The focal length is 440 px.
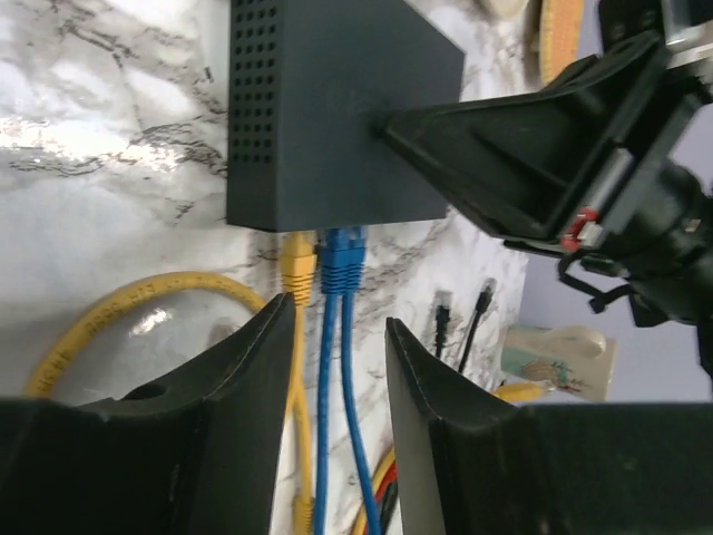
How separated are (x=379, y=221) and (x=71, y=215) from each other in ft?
0.404

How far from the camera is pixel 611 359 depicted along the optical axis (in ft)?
1.803

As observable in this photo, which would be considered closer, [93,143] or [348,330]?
[93,143]

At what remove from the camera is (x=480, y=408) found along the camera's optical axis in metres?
0.074

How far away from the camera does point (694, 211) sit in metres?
0.201

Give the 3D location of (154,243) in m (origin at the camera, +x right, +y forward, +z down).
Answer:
(-0.064, 0.136, -0.009)

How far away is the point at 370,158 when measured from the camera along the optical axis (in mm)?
187

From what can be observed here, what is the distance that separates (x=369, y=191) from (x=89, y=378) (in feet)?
0.407

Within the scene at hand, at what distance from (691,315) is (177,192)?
0.845 feet

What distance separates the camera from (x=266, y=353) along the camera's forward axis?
0.360 ft

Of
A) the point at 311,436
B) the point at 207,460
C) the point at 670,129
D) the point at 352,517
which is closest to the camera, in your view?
the point at 207,460

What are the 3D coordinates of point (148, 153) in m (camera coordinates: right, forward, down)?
(-0.063, 0.129, -0.036)

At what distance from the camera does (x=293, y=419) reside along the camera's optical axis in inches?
8.52

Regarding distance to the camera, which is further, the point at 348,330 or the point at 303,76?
the point at 348,330

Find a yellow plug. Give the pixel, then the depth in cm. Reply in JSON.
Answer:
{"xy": [298, 260], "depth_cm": 17.2}

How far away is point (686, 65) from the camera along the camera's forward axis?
7.07 inches

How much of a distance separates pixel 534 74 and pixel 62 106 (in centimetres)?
52.4

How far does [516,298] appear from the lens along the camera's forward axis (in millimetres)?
647
